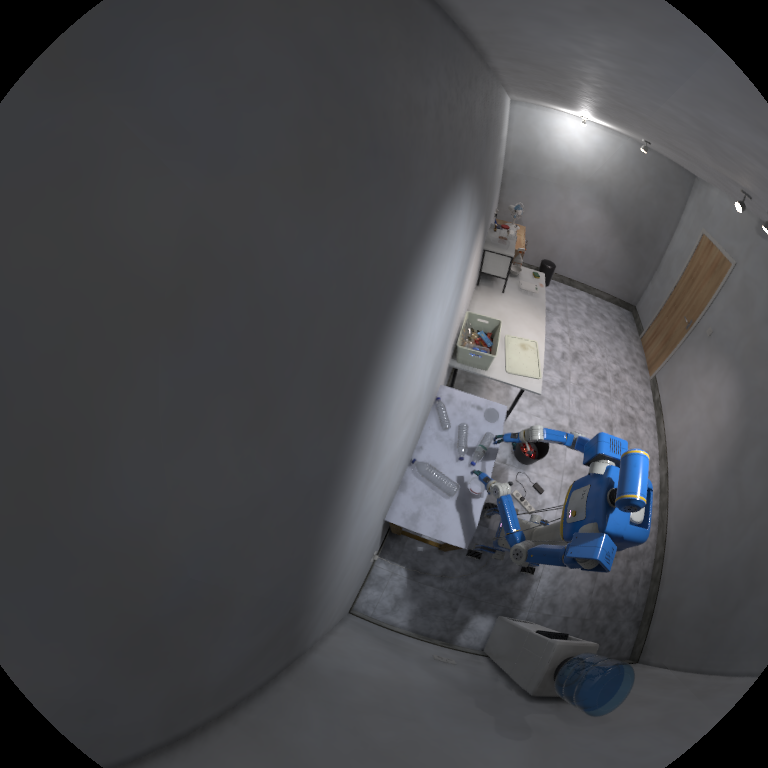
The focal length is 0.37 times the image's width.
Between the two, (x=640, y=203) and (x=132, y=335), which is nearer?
(x=132, y=335)

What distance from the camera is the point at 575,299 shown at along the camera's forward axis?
363.7cm

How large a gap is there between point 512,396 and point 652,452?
1939 millimetres

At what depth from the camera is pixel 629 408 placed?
252.7cm

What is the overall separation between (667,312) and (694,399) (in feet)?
4.782

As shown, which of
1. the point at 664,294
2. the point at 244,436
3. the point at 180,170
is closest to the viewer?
the point at 180,170

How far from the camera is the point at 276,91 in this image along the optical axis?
4.68 inches

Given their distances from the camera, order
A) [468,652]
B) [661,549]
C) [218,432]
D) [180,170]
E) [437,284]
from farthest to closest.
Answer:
[661,549] > [468,652] > [437,284] > [218,432] > [180,170]

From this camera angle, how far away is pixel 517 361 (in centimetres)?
211.1

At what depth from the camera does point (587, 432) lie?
243.1cm

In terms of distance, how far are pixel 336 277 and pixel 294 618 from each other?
753mm

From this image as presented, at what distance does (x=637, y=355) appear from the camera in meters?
2.969

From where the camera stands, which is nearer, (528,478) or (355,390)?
(355,390)

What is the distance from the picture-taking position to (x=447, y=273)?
96.6cm

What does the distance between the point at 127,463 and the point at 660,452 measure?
155.69 inches

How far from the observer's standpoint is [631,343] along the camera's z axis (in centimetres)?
309.9

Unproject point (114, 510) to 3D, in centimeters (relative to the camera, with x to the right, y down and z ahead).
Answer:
(-17.6, 8.2, 11.4)

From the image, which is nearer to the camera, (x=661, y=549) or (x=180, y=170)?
(x=180, y=170)

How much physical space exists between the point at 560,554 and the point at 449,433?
1017mm

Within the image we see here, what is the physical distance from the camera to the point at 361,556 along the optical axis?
118.1 centimetres

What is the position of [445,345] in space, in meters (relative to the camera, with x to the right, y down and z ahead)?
(0.344, -0.215, 1.569)

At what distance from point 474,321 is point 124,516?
2.360 meters

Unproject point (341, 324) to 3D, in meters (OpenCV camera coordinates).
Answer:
(-0.054, -0.075, 0.356)
